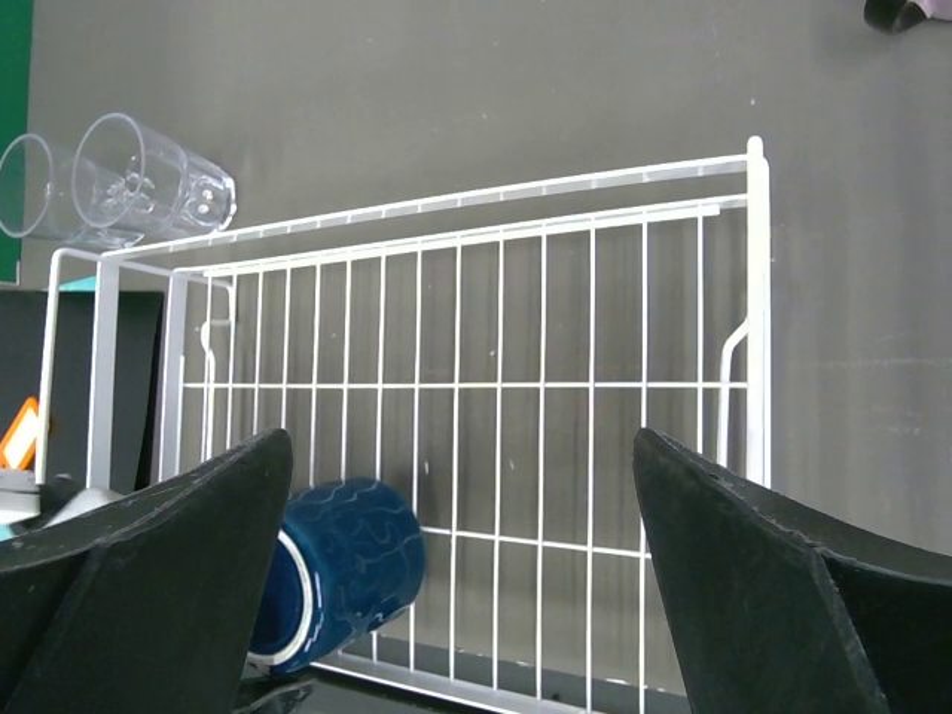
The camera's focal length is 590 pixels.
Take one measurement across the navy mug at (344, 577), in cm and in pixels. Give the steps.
True size ≈ 10.2 cm
Edge pixels: (325, 655), (370, 479)
Apparent size = √((370 − 325)² + (655 − 479)²) = 182 px
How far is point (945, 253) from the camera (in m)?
0.275
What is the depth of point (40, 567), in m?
0.064
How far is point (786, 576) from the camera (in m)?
0.078
